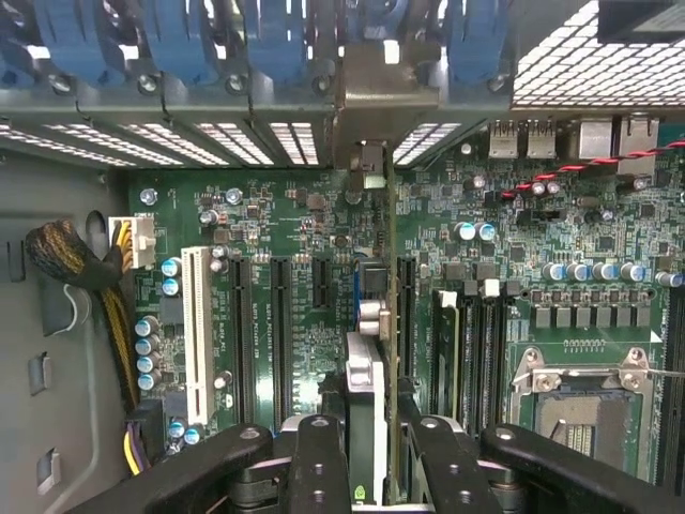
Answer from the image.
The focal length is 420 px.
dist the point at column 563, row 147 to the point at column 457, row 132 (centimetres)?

10.0 centimeters

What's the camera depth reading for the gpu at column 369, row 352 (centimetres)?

14.3 centimeters

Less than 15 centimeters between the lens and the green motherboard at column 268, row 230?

no

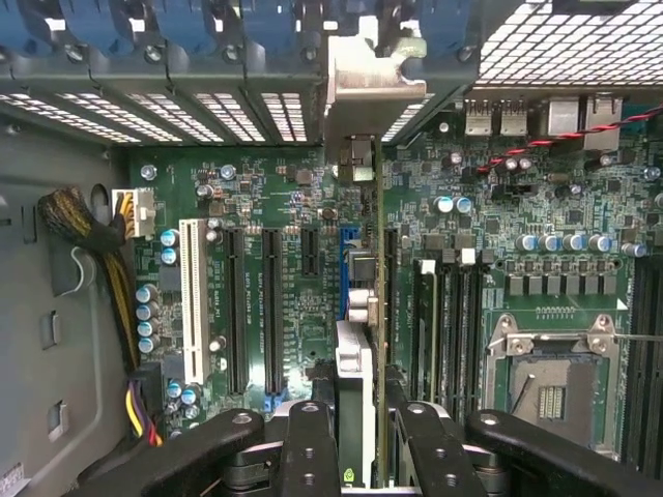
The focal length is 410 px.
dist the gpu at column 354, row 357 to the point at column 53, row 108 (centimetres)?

12.6 centimeters

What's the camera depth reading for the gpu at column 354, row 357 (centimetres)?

13.4 centimeters

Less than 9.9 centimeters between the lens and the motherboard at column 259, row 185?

no

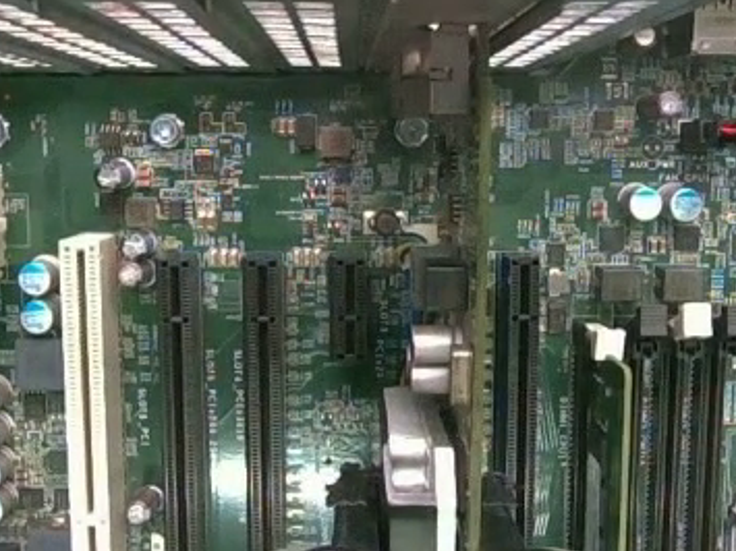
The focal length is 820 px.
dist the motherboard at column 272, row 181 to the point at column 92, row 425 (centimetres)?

7.2 centimeters

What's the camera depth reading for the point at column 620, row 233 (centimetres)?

20.0 centimeters

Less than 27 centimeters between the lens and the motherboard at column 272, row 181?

yes

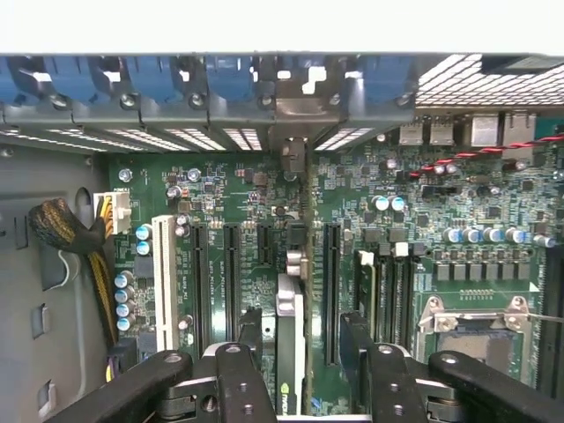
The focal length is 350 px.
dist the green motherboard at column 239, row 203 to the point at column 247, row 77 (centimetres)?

12.7 centimeters

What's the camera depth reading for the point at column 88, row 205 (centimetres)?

19.9 centimeters

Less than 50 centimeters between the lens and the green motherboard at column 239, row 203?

yes

